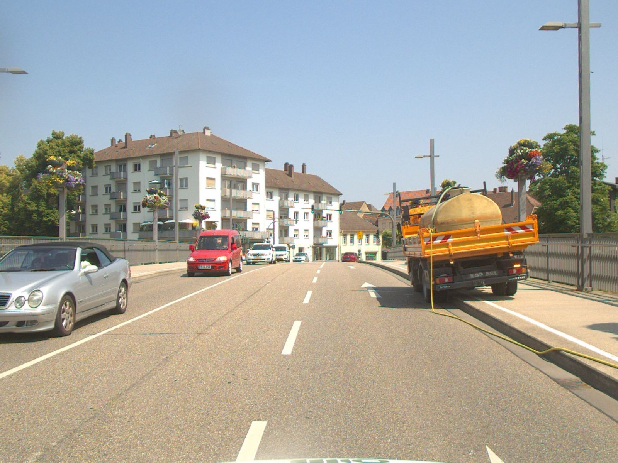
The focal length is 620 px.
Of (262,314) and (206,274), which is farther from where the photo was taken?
(206,274)

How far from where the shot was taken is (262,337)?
358 inches

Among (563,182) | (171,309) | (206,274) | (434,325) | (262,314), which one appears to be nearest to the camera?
(434,325)

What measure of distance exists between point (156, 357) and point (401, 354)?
3042 mm

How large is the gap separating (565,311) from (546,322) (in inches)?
56.6

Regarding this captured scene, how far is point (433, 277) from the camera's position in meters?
13.1

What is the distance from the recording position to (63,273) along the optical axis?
396 inches

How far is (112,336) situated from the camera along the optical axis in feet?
30.2

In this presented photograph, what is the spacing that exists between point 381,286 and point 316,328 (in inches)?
330

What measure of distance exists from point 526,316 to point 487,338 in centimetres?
145

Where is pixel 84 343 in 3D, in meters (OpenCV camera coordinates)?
(-3.11, 1.49, 8.64)

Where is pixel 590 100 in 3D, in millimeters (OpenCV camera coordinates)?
(6640, -2956, 14727)

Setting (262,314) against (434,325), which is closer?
(434,325)

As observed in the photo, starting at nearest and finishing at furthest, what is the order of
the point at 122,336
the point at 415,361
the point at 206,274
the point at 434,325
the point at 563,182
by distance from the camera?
the point at 415,361, the point at 122,336, the point at 434,325, the point at 206,274, the point at 563,182

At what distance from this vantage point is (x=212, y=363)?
721 centimetres

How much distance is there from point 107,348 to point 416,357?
4034mm

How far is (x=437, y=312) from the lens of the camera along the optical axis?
39.9ft

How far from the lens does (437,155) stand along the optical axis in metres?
37.1

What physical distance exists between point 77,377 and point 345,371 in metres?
2.85

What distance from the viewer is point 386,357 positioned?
773cm

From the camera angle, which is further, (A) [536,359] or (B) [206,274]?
(B) [206,274]

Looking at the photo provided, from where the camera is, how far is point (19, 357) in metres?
7.77

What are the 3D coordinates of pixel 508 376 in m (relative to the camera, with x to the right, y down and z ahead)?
(2.14, 1.48, 6.69)
